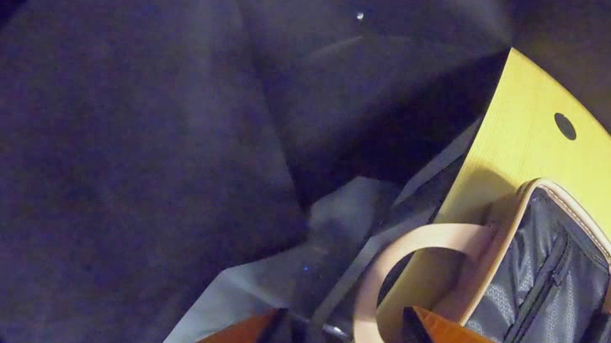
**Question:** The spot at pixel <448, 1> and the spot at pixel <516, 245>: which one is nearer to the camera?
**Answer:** the spot at pixel <516, 245>

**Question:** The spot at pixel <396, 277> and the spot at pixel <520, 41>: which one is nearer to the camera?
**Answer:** the spot at pixel <396, 277>

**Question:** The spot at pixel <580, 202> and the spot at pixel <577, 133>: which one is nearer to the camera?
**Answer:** the spot at pixel <580, 202>

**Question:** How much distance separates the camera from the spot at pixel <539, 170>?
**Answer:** 24.2 centimetres

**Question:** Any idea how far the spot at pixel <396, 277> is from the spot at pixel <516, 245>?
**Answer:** 10.7 centimetres

